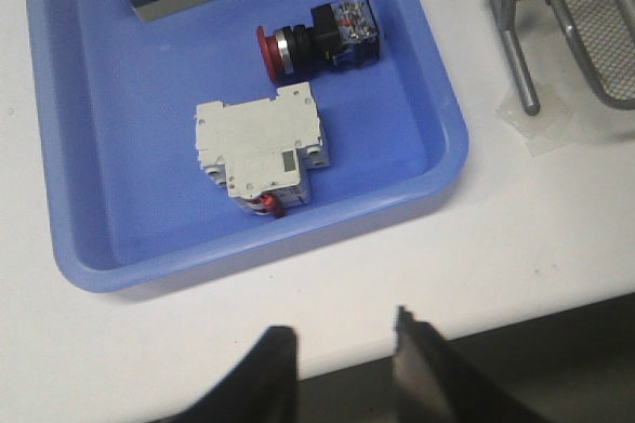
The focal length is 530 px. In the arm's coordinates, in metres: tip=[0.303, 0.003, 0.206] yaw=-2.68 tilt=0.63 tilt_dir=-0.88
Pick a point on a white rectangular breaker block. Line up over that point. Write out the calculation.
White rectangular breaker block: at (260, 151)
Spot straight below the gripper: (389, 383)
Error right in the image ≈ -0.075 m
Error up in the image ≈ 0.129 m
Image right, in the arm's axes = (cos(yaw), sin(yaw)) = (cos(-2.68), sin(-2.68)) = (-0.895, -0.445)
Image up, in the arm's axes = (-sin(yaw), cos(yaw)) = (0.445, -0.895)
Move = error right * image right + error up * image up = -0.075 * (-0.895, -0.445) + 0.129 * (0.445, -0.895) = (0.125, -0.082) m
New position = tip + move = (0.303, 0.003) + (0.125, -0.082) = (0.428, -0.079) m
Distance to move = sqrt(0.125^2 + (-0.082)^2) = 0.149 m
Lined up to begin with (within 0.02 m)? 0.149 >= 0.02, so no
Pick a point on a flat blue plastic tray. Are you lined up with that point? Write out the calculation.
Flat blue plastic tray: at (129, 151)
Spot straight below the gripper: (389, 383)
Error right in the image ≈ -0.178 m
Error up in the image ≈ 0.147 m
Image right, in the arm's axes = (cos(yaw), sin(yaw)) = (cos(-2.68), sin(-2.68)) = (-0.895, -0.445)
Image up, in the arm's axes = (-sin(yaw), cos(yaw)) = (0.445, -0.895)
Move = error right * image right + error up * image up = -0.178 * (-0.895, -0.445) + 0.147 * (0.445, -0.895) = (0.225, -0.052) m
New position = tip + move = (0.303, 0.003) + (0.225, -0.052) = (0.528, -0.049) m
Distance to move = sqrt(0.225^2 + (-0.052)^2) = 0.231 m
Lined up (within 0.02 m)? 0.231 >= 0.02, so no
